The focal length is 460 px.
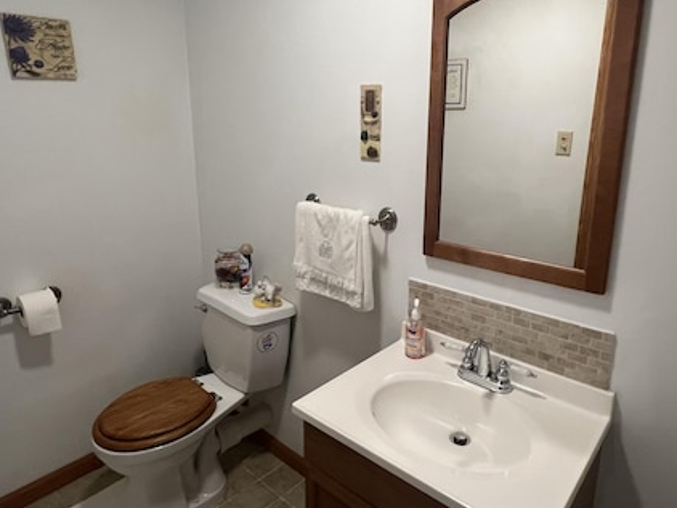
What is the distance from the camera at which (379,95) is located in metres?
1.40

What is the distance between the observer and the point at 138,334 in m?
2.22

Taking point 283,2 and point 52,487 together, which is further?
point 52,487

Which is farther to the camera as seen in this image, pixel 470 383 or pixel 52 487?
pixel 52 487

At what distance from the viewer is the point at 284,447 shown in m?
2.18

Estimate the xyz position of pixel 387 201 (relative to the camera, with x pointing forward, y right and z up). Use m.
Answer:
(1.47, 0.16, 0.18)

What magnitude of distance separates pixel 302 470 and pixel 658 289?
1674 millimetres

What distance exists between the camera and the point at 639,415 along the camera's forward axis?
1073 mm

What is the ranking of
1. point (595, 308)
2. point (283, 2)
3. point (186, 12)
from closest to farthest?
point (595, 308)
point (283, 2)
point (186, 12)

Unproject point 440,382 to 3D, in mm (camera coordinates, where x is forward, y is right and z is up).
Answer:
(1296, 293, -359)

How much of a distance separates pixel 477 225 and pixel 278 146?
88 cm

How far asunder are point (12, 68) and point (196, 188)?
0.81m

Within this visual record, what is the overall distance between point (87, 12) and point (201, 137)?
0.62 meters

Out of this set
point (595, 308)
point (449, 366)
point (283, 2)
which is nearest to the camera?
point (595, 308)

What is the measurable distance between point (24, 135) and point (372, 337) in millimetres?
1457

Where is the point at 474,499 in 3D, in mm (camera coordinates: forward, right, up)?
(895, 266, -472)

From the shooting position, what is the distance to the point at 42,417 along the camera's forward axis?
2.04 m

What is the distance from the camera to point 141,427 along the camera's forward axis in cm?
173

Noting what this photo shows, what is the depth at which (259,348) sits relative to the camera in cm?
188

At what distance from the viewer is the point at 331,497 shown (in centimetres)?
124

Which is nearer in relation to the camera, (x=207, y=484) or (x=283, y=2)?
(x=283, y=2)

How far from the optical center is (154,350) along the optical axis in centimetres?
229

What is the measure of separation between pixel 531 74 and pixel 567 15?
0.49 ft
